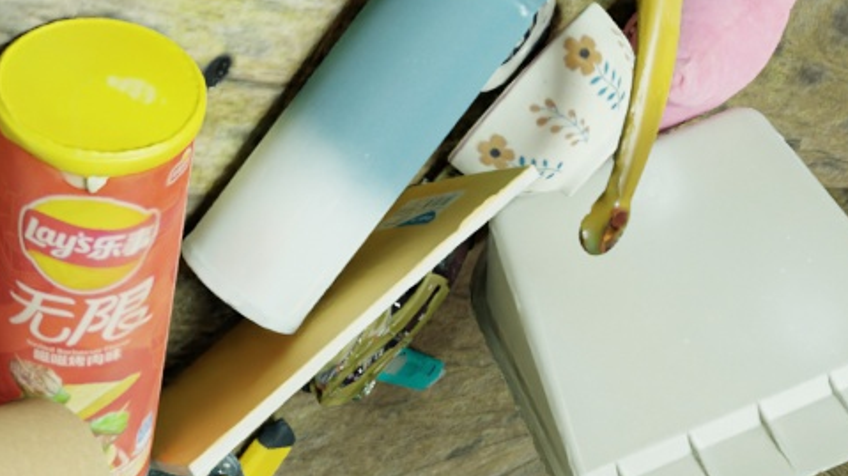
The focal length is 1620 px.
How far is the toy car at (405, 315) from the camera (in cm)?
88.8
